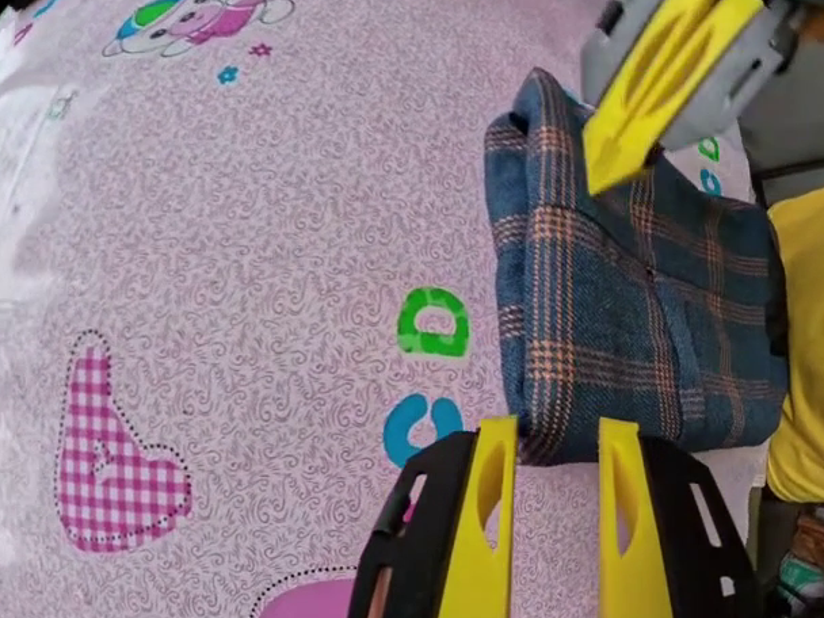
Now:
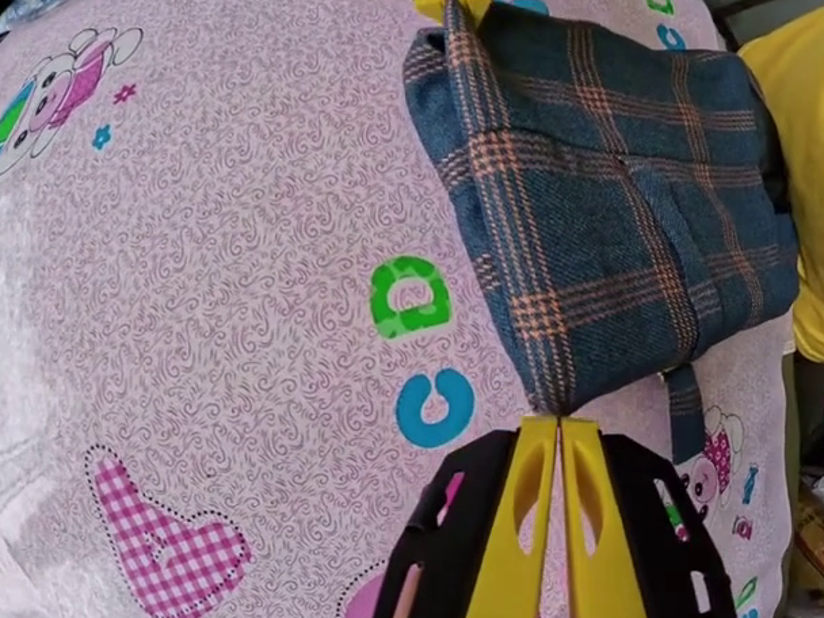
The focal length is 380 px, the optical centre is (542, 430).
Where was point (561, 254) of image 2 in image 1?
[586, 318]
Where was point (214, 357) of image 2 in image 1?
[243, 303]
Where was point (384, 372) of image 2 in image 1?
[389, 380]
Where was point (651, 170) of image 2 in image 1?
[671, 286]
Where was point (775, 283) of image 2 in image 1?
[758, 414]
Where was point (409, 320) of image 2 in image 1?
[428, 343]
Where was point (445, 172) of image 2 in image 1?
[499, 231]
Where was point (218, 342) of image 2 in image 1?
[253, 292]
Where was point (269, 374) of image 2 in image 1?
[284, 339]
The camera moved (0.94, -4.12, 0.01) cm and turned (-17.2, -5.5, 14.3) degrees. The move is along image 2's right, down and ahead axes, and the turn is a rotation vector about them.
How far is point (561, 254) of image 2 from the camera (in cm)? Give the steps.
Match in image 1: (586, 318)
Lens distortion: too large to triangulate
Depth ≈ 20.5 cm
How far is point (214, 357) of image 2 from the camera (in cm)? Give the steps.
Match in image 1: (243, 303)
Lens distortion: too large to triangulate
Depth ≈ 17.7 cm
